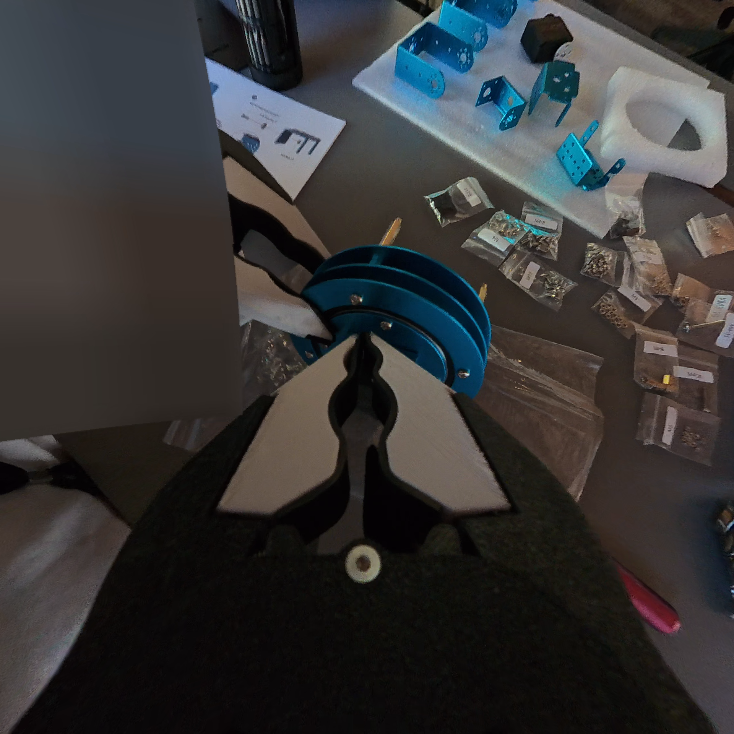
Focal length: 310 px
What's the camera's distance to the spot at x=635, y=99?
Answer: 33.3 centimetres
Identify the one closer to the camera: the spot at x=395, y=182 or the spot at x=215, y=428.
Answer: the spot at x=215, y=428
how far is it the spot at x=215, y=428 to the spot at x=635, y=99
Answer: 53.6 centimetres
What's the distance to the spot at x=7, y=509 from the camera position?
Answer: 18.5 centimetres
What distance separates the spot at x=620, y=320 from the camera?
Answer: 27.4 centimetres
